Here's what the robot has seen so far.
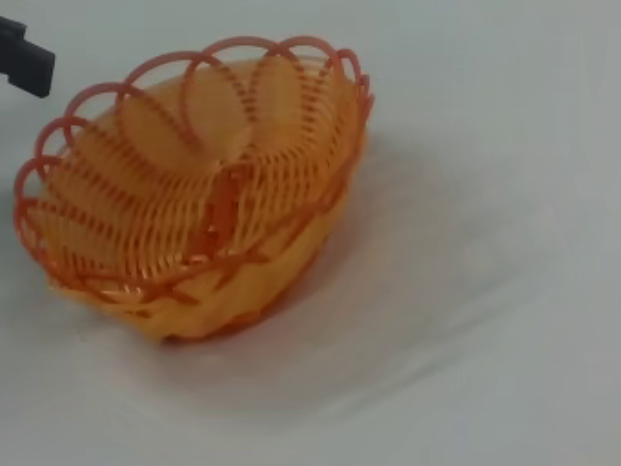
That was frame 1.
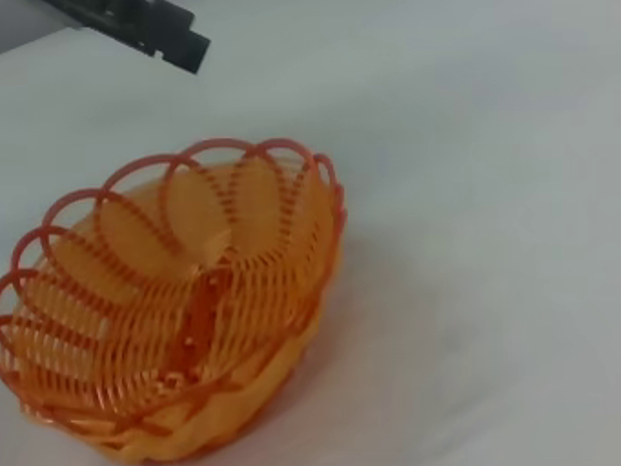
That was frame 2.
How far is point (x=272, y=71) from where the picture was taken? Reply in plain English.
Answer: Looks like 68.3 cm.
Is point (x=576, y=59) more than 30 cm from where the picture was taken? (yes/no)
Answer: yes
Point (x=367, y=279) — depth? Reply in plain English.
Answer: Maybe 45.6 cm.
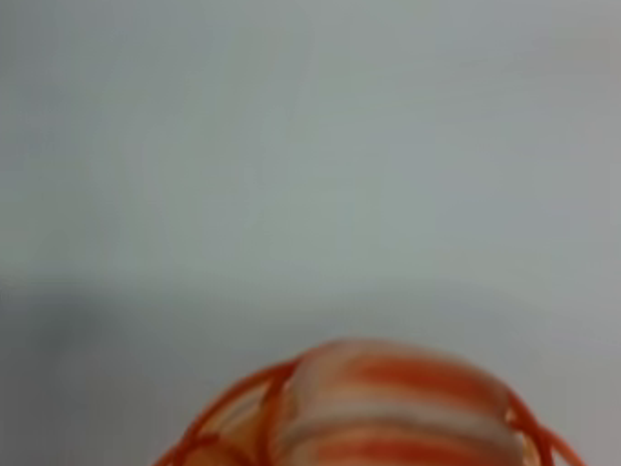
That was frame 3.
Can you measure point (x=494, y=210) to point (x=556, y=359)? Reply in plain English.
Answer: Close to 5.7 cm.
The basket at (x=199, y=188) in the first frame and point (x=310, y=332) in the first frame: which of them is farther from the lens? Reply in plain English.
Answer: The basket at (x=199, y=188) in the first frame is more distant.
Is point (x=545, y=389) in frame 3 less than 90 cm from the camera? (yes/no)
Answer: yes
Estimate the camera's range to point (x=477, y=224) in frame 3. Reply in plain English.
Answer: 38.1 cm.
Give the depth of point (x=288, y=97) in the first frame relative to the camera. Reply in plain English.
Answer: Roughly 47.2 cm from the viewpoint.
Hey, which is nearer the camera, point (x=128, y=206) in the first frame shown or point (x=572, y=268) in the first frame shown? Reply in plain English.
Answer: That would be point (x=572, y=268) in the first frame shown.
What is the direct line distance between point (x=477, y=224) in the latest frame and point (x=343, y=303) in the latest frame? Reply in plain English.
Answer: roughly 5.9 cm
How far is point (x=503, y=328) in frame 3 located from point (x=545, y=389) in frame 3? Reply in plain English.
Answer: That's roughly 2.3 cm.
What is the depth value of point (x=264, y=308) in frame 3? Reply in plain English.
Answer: 35.0 cm, roughly.
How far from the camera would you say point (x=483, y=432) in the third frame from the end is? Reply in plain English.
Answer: Approximately 32.4 cm.
